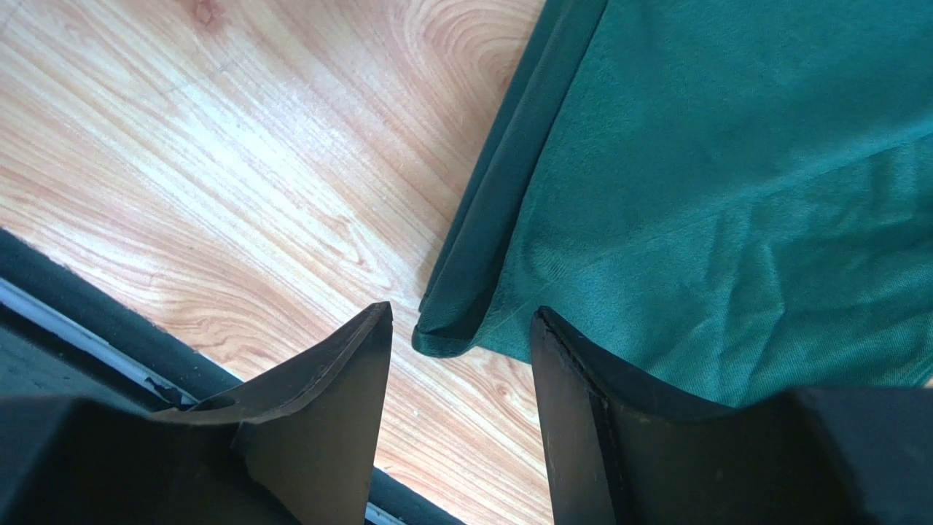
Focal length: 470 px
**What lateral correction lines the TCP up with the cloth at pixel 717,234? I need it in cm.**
right: 10.5

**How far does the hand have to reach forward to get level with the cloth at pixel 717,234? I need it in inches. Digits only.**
1.9

